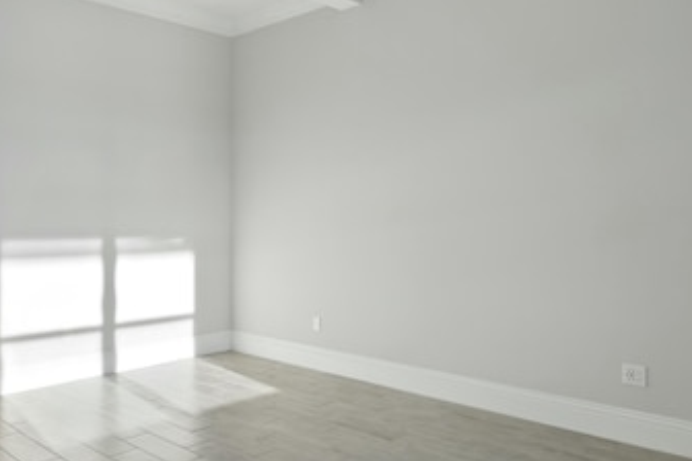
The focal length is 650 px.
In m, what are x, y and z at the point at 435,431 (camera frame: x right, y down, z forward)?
(0.51, 1.19, 3.94)

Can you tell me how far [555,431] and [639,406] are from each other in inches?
19.2

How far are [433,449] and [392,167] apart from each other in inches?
82.0

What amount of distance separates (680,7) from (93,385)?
4.47 meters

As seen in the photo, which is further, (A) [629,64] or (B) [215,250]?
(B) [215,250]

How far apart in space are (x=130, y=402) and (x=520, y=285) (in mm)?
2693

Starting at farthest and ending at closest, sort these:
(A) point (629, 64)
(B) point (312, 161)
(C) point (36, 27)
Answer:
(B) point (312, 161), (C) point (36, 27), (A) point (629, 64)

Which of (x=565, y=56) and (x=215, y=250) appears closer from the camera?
(x=565, y=56)

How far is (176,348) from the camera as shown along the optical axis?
559 cm

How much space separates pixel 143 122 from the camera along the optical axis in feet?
17.4

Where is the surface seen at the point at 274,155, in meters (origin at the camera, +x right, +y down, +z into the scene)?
(-0.65, -0.67, 5.70)

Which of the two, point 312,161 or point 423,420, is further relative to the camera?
point 312,161

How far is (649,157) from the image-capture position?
3.74m

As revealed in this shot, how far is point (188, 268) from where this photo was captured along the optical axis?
569 centimetres

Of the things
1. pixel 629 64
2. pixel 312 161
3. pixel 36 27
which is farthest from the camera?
pixel 312 161

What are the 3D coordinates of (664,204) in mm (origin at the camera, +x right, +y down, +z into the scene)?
(1697, -142, 3703)

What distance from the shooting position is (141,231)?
5.31 metres

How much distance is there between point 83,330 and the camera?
489 centimetres

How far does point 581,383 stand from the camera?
4.01 meters

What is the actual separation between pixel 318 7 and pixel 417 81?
3.98 feet

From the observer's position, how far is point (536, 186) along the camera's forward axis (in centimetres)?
417

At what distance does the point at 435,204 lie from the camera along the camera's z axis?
464 cm

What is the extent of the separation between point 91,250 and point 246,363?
5.36 feet
